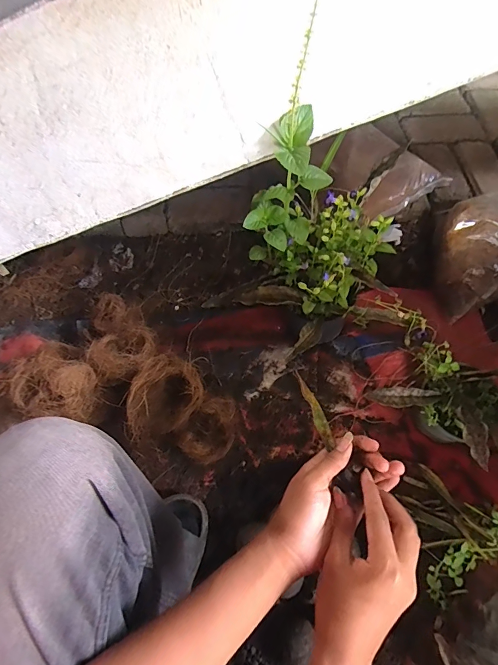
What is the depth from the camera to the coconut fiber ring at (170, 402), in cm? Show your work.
Edges: (159, 353), (159, 438)
Actual size parallel to the image plane: about 13.5 cm
Size in pixels = 438 - 353 = 85 px
Focal length: about 380 px
Distance = focal length * actual size / size in pixels = 380 * 13.5 / 85 = 60.4 cm
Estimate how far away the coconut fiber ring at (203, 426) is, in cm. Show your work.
Edges: (233, 400), (188, 458)
Actual size parallel to the image plane: about 12.7 cm
Size in pixels = sqrt((233 - 188)^2 + (458 - 400)^2) = 73 px
Distance = focal length * actual size / size in pixels = 380 * 12.7 / 73 = 66.1 cm
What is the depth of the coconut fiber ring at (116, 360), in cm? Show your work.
Edges: (86, 363), (153, 335)
Actual size parallel to the image plane: about 12.5 cm
Size in pixels = sqrt((153 - 86)^2 + (363 - 335)^2) = 73 px
Distance = focal length * actual size / size in pixels = 380 * 12.5 / 73 = 65.1 cm
